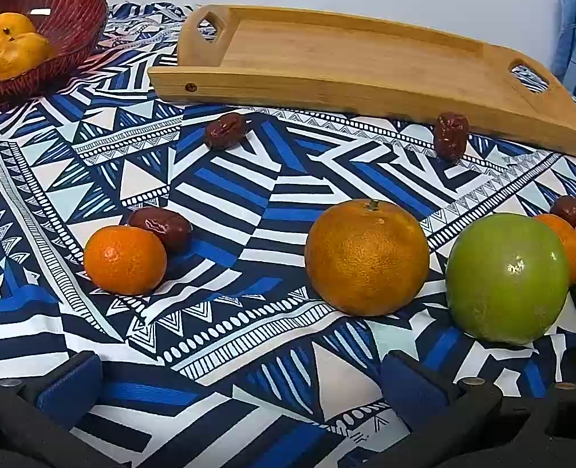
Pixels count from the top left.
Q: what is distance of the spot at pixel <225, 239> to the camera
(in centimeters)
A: approximately 20.7cm
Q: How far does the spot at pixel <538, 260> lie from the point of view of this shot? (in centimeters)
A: approximately 14.7cm
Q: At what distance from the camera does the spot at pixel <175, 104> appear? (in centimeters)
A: approximately 30.1cm
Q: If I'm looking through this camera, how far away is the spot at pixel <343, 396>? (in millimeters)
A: approximately 140mm
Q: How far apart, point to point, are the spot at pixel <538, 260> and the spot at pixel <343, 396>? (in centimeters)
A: approximately 9.2cm
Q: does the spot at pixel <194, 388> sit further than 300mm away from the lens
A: nope
